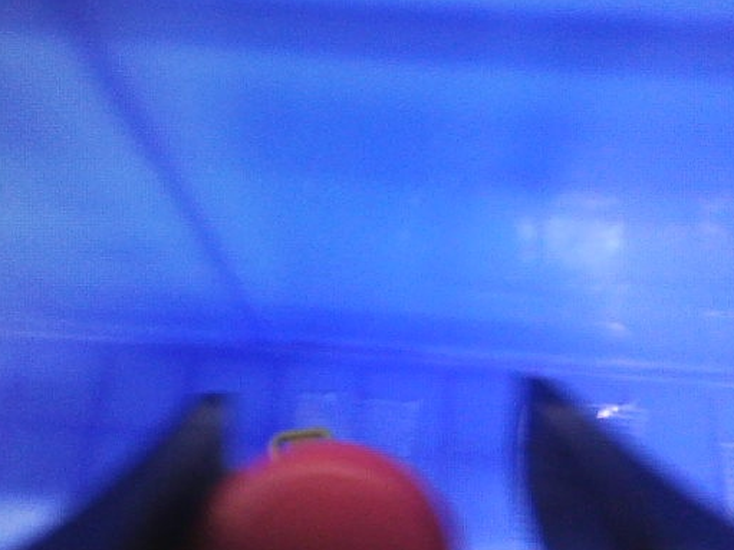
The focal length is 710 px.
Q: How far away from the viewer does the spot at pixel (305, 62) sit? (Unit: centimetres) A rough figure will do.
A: 8
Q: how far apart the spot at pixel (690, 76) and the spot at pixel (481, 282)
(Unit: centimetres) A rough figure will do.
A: 6
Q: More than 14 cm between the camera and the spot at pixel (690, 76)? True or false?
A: false
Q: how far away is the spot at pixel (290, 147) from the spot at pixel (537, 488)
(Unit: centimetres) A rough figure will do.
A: 7
